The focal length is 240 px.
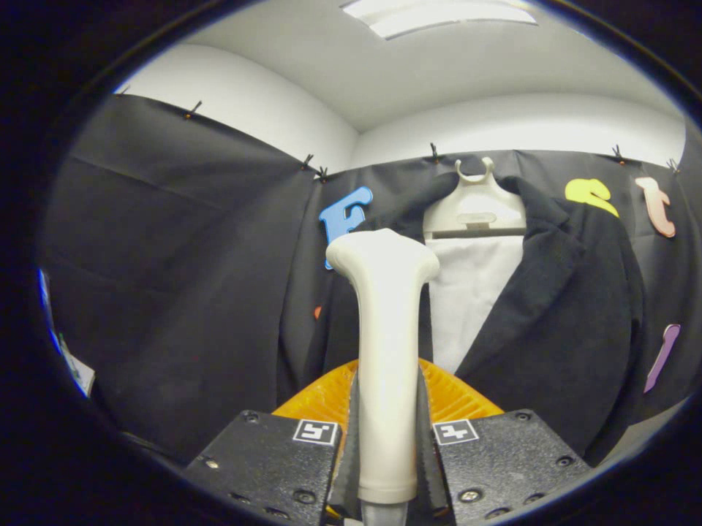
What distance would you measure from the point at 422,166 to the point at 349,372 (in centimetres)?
97.9

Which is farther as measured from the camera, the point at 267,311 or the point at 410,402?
the point at 267,311

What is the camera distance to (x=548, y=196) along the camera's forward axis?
203 millimetres

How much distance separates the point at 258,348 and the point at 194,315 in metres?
0.280

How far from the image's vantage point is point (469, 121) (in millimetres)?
988

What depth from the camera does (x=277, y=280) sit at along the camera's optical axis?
35.56 inches

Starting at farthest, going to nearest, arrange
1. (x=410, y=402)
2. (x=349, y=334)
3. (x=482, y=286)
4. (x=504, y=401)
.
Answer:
1. (x=349, y=334)
2. (x=482, y=286)
3. (x=504, y=401)
4. (x=410, y=402)

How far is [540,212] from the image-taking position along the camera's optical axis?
0.632 feet

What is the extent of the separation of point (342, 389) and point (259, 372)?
2.775 feet

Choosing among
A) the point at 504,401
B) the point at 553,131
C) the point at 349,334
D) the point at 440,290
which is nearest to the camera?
the point at 504,401

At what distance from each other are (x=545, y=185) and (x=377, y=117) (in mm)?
1578

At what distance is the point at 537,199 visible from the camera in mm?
207

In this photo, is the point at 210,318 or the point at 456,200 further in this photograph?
the point at 210,318

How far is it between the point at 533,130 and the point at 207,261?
4.976 ft

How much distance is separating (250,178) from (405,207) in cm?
81.7

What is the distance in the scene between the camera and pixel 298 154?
52.06 inches

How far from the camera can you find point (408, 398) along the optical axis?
0.288ft

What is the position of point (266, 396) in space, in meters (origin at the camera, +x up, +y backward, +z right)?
(-0.585, -0.733, -0.361)

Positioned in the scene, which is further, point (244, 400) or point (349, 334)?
point (244, 400)

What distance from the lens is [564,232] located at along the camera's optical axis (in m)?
0.163

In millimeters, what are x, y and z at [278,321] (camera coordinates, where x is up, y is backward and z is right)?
(-260, -871, -291)

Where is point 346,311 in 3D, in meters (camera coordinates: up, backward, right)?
(-0.069, -0.290, -0.007)

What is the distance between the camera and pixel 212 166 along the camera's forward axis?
28.35 inches
